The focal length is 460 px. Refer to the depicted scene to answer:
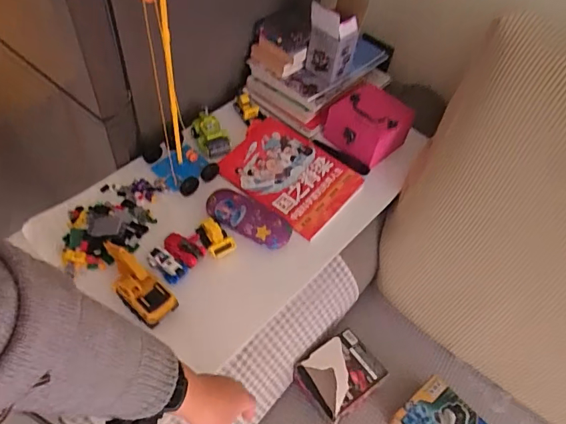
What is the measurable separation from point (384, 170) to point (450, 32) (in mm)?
831

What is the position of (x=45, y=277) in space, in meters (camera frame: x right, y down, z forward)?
(-0.160, 0.044, 0.309)

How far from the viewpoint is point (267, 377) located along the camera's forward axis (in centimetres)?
78.9

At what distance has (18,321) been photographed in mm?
280

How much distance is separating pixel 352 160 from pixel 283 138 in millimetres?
139

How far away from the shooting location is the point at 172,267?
70.9 centimetres

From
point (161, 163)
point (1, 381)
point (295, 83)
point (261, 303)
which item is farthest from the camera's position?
point (295, 83)

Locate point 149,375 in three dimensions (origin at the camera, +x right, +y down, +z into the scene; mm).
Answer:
(-116, 142, 402)

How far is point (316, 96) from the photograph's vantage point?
87.2 cm

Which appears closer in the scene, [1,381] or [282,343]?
[1,381]

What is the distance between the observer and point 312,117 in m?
0.911

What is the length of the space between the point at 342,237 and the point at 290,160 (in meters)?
0.181

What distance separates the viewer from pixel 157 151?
86.5 cm

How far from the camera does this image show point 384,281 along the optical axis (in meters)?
0.963

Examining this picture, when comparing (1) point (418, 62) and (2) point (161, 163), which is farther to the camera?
(1) point (418, 62)

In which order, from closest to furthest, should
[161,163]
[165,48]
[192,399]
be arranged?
[192,399] < [165,48] < [161,163]

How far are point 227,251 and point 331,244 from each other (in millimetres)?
175

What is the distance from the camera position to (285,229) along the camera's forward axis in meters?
0.775

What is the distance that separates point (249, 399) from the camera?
55.6 cm

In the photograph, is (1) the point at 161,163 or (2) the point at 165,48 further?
(1) the point at 161,163

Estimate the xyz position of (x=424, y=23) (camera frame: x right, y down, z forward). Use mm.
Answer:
(441, -589, 1432)

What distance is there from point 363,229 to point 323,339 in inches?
8.75

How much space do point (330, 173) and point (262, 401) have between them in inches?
16.46
